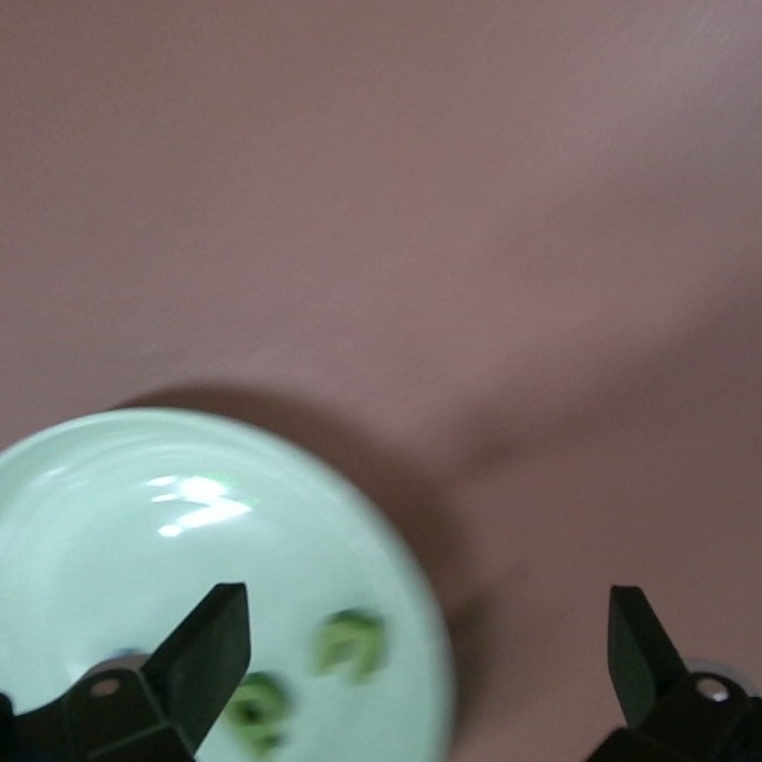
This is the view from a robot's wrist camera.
Tell me the sideways offset of the green plate located at <100, 527> relative to the end effector. Report lengths in mm. No need to be exact. Digits only. Count right as positive.
Answer:
-134
What forward distance along the gripper's axis separates the fingertips from the green plate located at <100, 527>? Report lengths in mm. No need to be exact. Digits only.
Answer:
76
